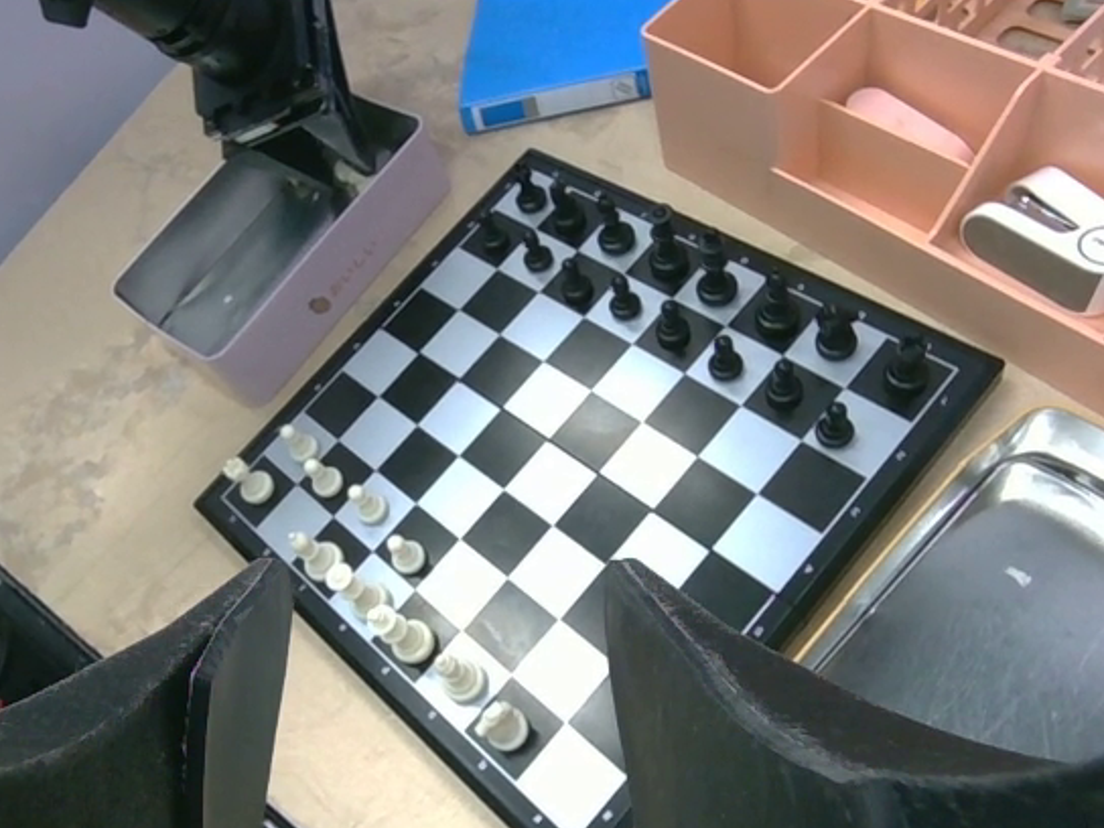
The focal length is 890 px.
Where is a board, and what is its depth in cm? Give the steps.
Location: (555, 447)
Edge pixels: (385, 701), (753, 250)
Apparent size = sqrt((753 - 385)**2 + (701 - 250)**2) = 582 px
Real size ~ 27.9 cm
Depth = focal length * real size / apparent size = 890 * 27.9 / 582 = 42.7 cm
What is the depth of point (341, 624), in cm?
41.7
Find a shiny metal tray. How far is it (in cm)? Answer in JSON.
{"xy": [1068, 624], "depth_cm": 33.0}
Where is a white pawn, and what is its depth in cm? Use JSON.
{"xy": [404, 634], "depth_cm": 39.2}
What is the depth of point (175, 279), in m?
0.560
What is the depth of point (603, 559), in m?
0.389
